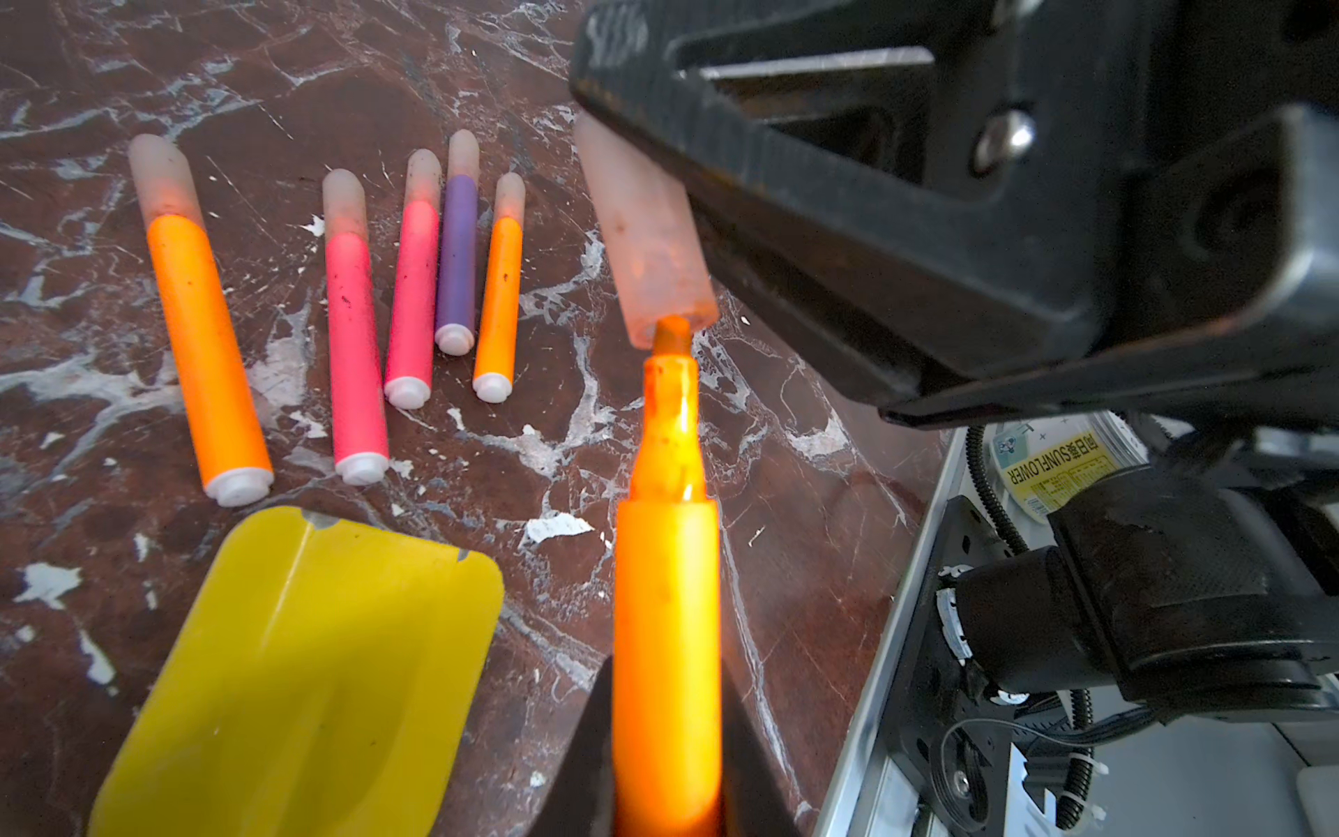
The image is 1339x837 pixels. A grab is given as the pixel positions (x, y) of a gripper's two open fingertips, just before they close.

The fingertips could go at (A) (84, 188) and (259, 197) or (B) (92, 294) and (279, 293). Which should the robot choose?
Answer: B

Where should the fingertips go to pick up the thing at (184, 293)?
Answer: [[116, 321], [270, 310]]

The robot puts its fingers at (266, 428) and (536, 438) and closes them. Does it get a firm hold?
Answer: No

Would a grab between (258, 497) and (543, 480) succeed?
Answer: No

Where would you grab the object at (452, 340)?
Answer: [[302, 241], [524, 305]]

